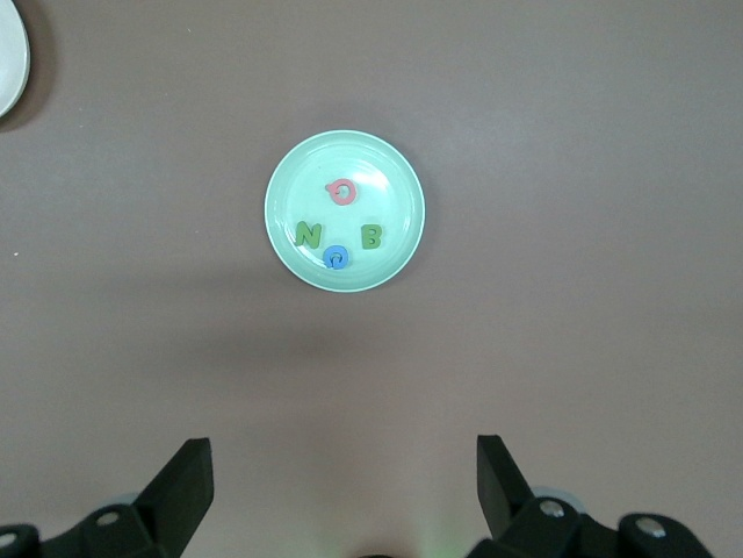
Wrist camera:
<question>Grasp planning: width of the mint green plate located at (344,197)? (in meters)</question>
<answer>0.197 m</answer>
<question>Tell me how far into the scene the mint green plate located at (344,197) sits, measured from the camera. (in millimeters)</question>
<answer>572 mm</answer>
